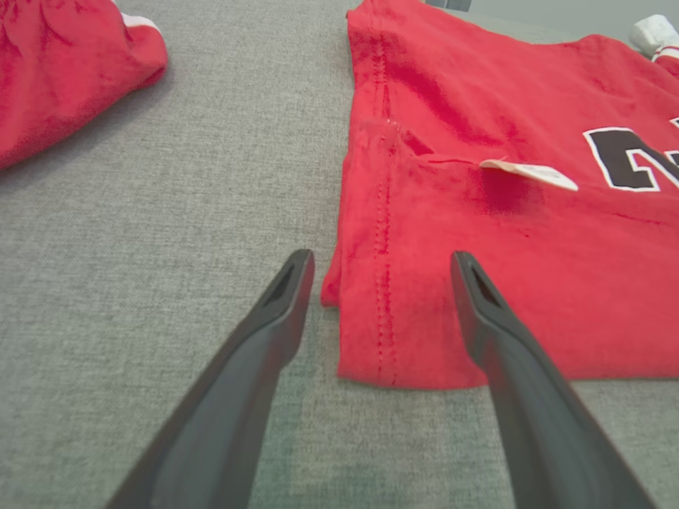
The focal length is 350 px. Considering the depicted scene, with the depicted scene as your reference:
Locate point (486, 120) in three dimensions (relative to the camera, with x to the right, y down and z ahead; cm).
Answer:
(7.7, -7.0, 17.1)

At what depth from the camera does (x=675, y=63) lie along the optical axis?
0.232 m

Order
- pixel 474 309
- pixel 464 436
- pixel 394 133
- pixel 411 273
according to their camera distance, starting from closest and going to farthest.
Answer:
1. pixel 474 309
2. pixel 464 436
3. pixel 411 273
4. pixel 394 133

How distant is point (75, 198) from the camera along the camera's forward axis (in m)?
0.137

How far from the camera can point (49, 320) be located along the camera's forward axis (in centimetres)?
11.5

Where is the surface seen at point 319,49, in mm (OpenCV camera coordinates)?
(-12, -122, 202)

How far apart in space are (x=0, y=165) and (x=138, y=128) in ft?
0.165

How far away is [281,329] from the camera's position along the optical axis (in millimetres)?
80

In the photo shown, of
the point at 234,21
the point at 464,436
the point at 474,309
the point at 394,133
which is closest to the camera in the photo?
the point at 474,309

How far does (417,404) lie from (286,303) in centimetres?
5.7

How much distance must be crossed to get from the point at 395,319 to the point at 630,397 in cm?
8.8

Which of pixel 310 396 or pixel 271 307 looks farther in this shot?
pixel 310 396

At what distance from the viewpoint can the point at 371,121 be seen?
149mm

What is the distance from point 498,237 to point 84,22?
19.1cm

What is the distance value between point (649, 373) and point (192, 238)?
0.176 m

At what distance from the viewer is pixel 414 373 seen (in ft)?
0.364

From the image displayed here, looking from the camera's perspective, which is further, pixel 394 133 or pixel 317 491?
pixel 394 133

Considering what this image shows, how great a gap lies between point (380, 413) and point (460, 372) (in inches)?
1.19

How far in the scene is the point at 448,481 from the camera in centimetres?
9.9

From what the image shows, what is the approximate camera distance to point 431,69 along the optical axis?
0.175m

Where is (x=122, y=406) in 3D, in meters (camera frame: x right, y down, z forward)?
(-0.063, 0.044, 0.105)

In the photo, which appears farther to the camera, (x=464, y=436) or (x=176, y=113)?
(x=176, y=113)

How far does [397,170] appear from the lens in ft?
0.468
